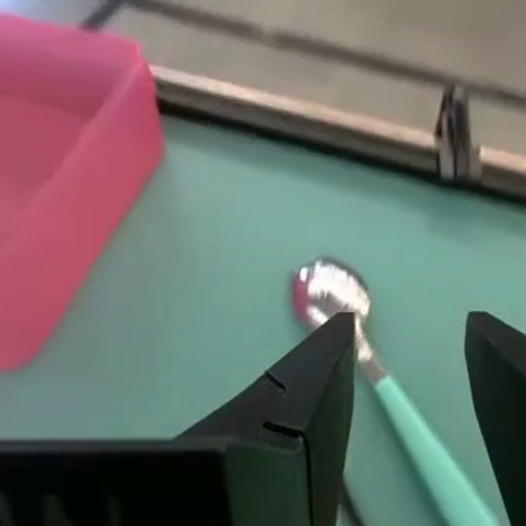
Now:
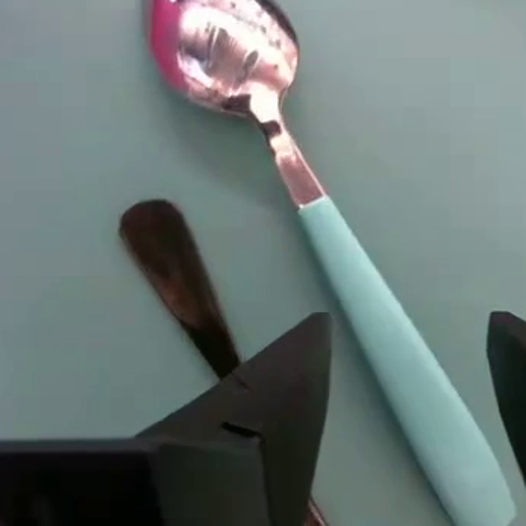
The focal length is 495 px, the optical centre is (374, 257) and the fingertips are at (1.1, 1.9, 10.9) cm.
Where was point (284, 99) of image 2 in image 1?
[364, 322]
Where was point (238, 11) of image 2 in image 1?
[336, 277]
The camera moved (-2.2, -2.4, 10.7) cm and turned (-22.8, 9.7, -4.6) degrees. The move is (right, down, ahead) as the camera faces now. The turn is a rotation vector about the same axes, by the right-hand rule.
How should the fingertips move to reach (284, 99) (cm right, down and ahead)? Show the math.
Match in image 1: (364, 322)
Lens distortion: small, but the shift is too small to rely on once the turn is undone
Depth by eye ≈ 15.1 cm
Right of the camera = (x - centre x) * depth / focal length = (284 - 374) * 15.1 / 495 = -2.7 cm
Down from the camera = (y - centre y) * depth / focal length = (99 - 257) * 15.1 / 495 = -4.8 cm
From the fingertips = (right, down, depth) - fingertips = (-2.7, -4.8, 15.1) - (1.1, 1.9, 10.9) = (-3.8, -6.7, 4.2) cm
Between the fingers? no
